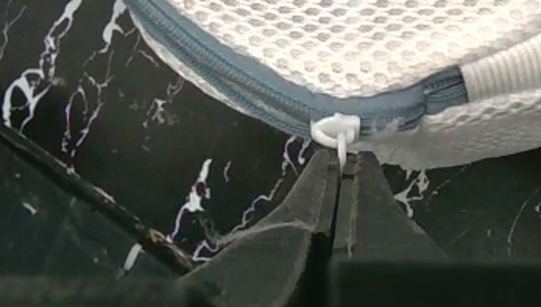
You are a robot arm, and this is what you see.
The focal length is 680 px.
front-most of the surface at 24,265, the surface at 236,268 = surface at 236,268
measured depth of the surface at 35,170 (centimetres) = 39.5
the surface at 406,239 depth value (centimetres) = 9.2
